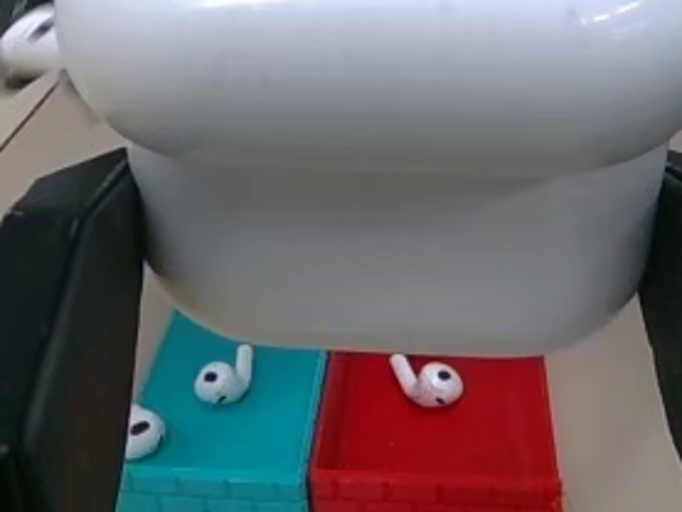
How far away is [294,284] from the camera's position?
95 millimetres

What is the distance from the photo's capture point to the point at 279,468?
307 millimetres

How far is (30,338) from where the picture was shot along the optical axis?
0.068 meters

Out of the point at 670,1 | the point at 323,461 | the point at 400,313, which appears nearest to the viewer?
the point at 670,1

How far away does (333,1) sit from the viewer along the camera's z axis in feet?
0.238

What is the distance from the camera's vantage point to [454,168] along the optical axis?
79 mm

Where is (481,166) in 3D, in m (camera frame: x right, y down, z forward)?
(0.011, -0.007, 0.078)

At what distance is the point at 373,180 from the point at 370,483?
0.649 feet

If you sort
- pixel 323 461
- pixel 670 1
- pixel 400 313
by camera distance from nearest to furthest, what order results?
pixel 670 1 < pixel 400 313 < pixel 323 461

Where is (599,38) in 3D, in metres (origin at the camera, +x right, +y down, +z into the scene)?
(0.019, -0.016, 0.070)

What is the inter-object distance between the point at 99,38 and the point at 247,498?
22.1cm

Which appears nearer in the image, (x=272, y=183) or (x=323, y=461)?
(x=272, y=183)

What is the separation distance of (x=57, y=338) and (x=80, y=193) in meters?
0.020

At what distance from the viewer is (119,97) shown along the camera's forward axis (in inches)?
3.02

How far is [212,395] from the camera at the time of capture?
0.331m

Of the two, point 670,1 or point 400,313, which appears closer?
point 670,1

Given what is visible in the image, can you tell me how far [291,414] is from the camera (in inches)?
12.80

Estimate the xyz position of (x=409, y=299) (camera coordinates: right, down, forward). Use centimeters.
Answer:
(0.7, 0.4, 9.5)

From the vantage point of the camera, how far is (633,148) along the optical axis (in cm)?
7.6

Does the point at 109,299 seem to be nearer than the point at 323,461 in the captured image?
Yes
